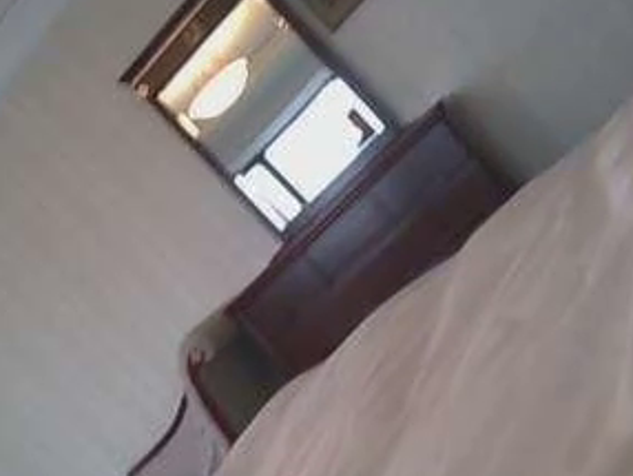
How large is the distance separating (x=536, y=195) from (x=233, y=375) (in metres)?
2.181

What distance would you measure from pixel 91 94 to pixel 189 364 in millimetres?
1353

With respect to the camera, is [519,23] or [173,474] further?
[173,474]

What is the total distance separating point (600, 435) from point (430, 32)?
3.147 metres

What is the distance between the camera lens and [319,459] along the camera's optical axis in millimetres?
951

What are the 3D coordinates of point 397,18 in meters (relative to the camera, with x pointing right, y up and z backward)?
(0.318, 0.851, -3.520)

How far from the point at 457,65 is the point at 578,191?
246.0cm

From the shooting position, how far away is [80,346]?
13.440 feet

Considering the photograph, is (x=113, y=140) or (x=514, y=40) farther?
(x=113, y=140)

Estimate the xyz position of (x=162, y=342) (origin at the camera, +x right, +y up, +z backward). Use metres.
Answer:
(-0.712, -0.488, -4.003)

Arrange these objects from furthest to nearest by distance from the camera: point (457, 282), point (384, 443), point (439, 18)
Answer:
point (439, 18)
point (457, 282)
point (384, 443)

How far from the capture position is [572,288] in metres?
0.758

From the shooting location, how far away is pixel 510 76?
3.465m

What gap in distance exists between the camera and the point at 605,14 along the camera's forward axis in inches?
131.71

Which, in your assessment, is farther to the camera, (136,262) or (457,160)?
(136,262)

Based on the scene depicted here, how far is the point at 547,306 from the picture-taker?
76.9cm

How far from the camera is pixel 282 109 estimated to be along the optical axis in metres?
3.673

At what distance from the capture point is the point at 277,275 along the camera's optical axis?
131.92 inches

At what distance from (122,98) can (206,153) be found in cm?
44.3

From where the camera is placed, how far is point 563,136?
3.454m

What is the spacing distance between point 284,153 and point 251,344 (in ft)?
2.697

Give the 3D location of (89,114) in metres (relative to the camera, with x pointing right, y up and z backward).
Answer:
(-0.984, 0.527, -3.861)

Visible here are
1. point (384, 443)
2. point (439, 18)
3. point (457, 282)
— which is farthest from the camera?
point (439, 18)
